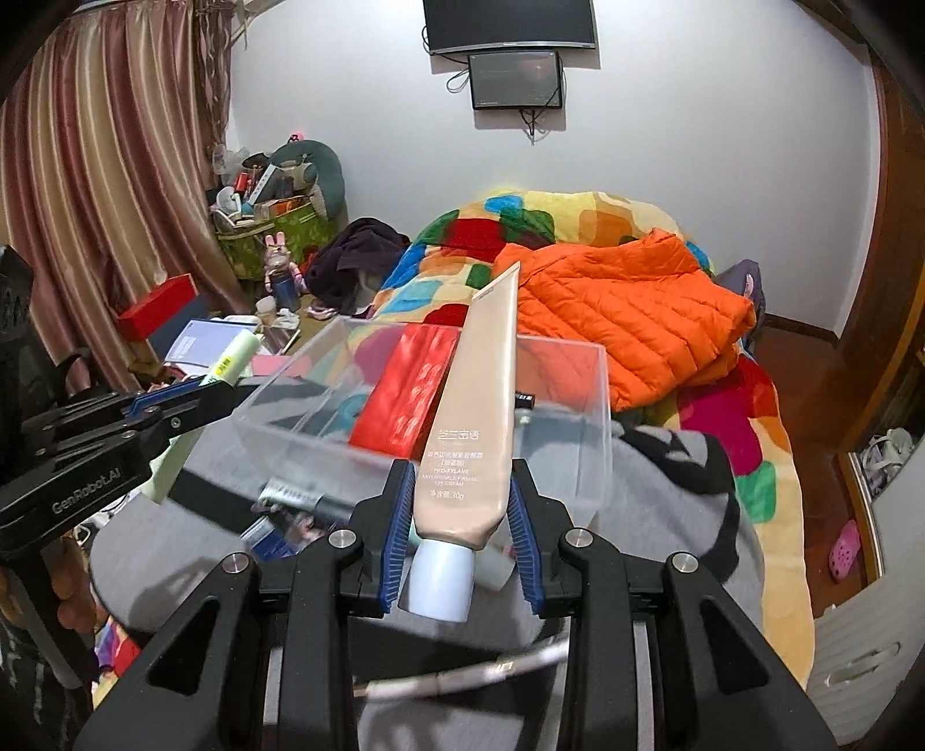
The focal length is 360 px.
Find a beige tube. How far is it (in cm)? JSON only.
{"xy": [463, 478], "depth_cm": 11.3}
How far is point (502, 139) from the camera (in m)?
1.37
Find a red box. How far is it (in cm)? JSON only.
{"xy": [162, 303], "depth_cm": 82.4}
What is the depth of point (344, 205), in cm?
174.9
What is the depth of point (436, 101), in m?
1.30
